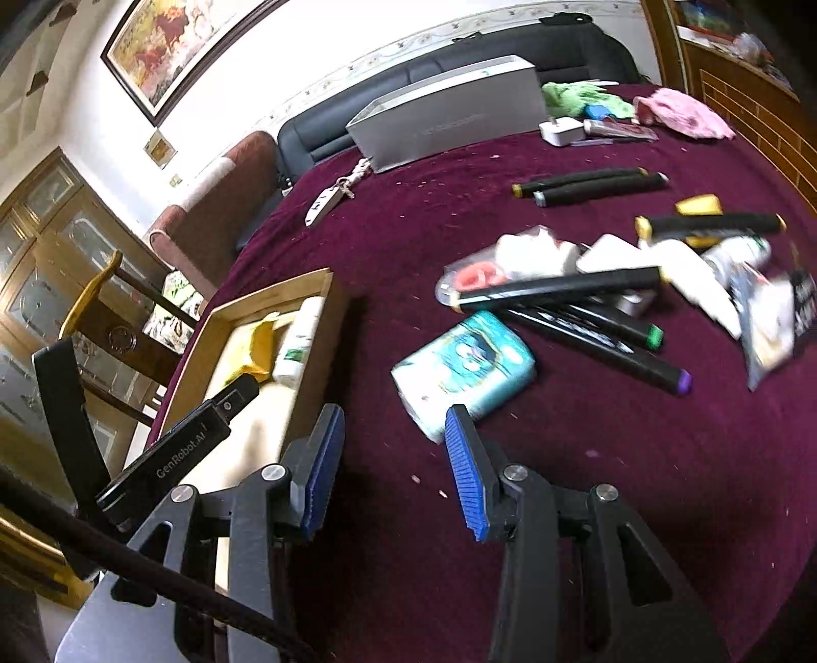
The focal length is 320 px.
Q: To end up at the green cloth at <566, 100>, does the teal tissue pack at <478, 364> have to move farther from the camera or closer to it?
[A] farther [B] closer
A: A
Q: Left or right: in which direction does the green cloth at <566, 100> need to move to be horizontally centred, with the camera kept still?
[A] left [B] right
A: A
Q: In the image, should the green cloth at <566, 100> move up or down to reach the teal tissue pack at <478, 364>?
[A] up [B] down
A: B
